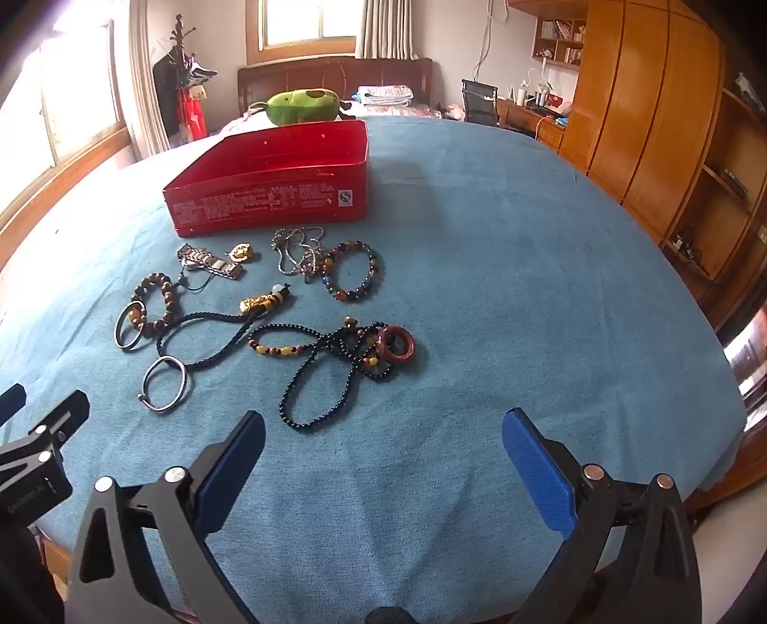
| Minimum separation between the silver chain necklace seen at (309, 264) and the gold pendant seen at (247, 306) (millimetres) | 20 millimetres |
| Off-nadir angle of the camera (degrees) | 40° |
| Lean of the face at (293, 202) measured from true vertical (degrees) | 2° |
